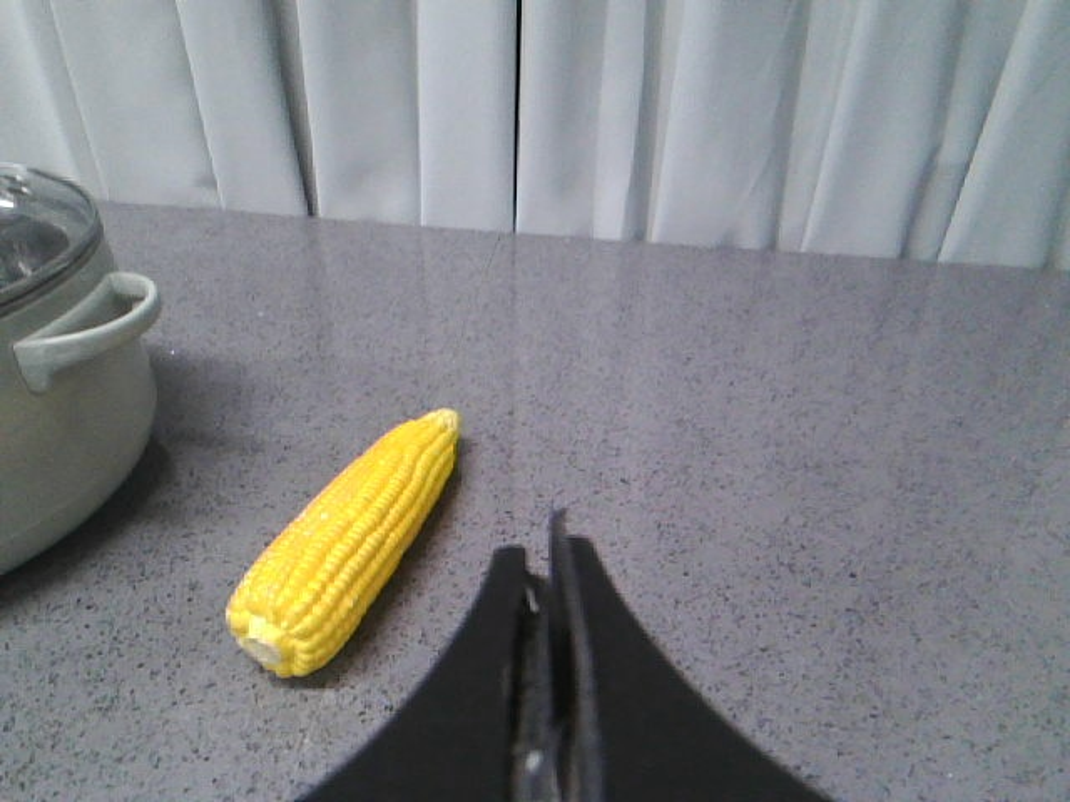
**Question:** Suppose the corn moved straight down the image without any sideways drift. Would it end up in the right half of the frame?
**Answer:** No.

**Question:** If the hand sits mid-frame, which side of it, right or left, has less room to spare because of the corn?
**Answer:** Left.

